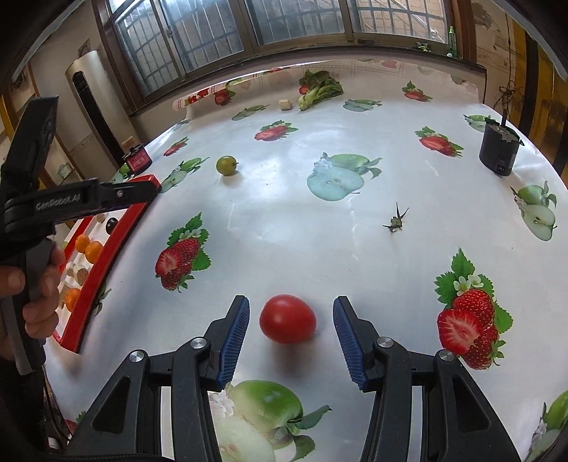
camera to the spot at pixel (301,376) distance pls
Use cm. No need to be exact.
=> 12 centimeters
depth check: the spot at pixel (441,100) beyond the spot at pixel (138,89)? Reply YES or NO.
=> NO
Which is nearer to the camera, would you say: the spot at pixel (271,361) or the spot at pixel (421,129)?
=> the spot at pixel (271,361)
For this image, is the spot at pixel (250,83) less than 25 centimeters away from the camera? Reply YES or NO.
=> NO
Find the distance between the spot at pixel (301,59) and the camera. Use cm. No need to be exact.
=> 91 centimeters
